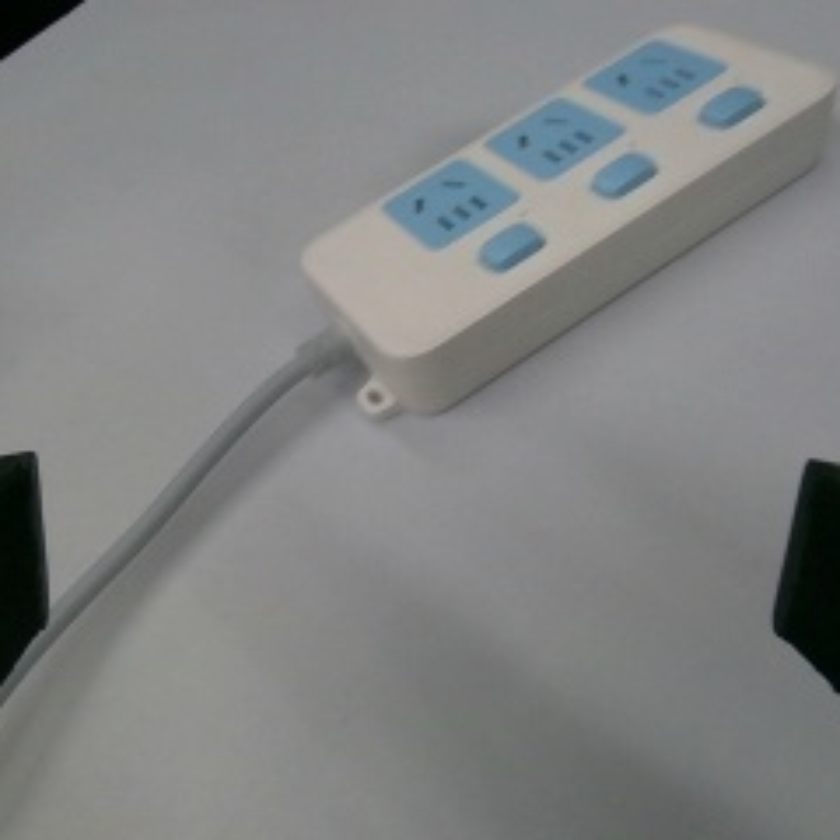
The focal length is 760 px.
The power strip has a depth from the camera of 23.1 cm.
